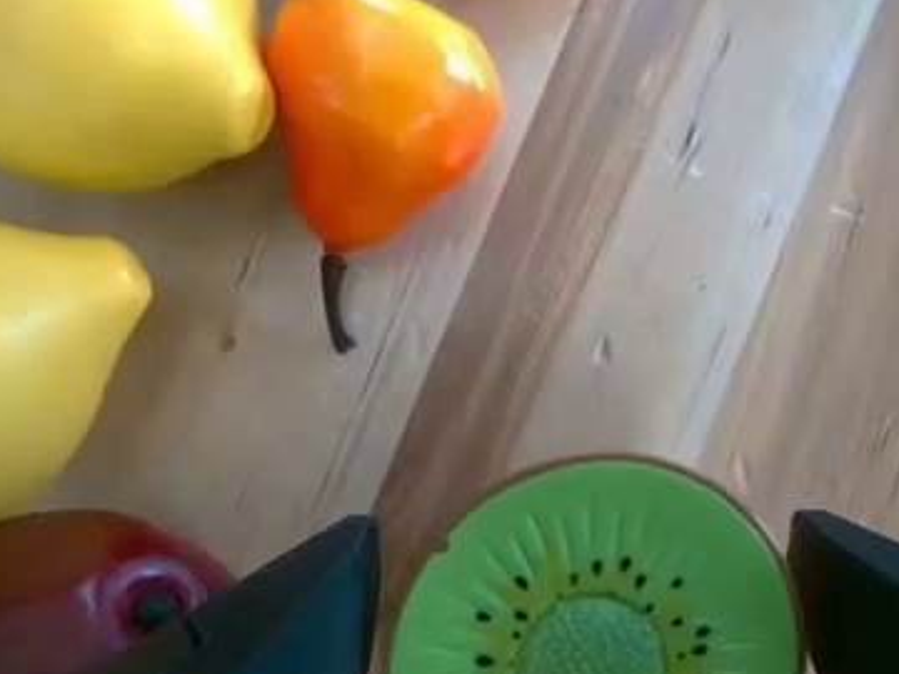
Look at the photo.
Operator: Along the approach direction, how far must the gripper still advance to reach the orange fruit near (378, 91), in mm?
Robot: About 10mm.
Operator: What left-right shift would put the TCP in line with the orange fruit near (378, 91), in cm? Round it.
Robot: 3cm left.
